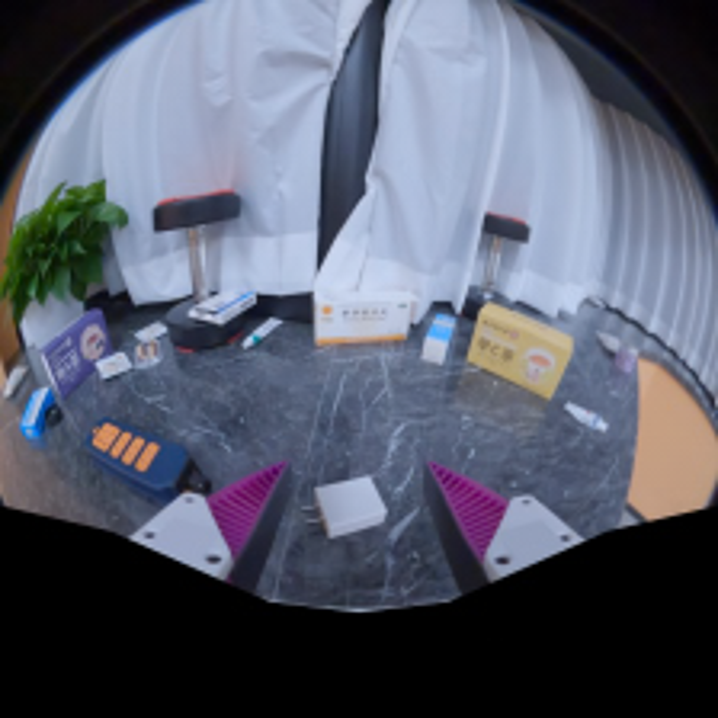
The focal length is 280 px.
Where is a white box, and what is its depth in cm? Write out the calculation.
Pixel: (354, 318)
Endpoints: (315, 318), (408, 318)
Apparent span = 408 - 315 = 93 px
Actual span ≈ 16.8 cm
Distance = focal length * actual span / apparent span = 280 * 16.8 / 93 = 50.6 cm
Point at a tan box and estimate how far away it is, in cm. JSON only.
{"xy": [527, 354], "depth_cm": 39.7}
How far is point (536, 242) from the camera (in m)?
0.650
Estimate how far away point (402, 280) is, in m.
0.515
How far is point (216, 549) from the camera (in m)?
0.065
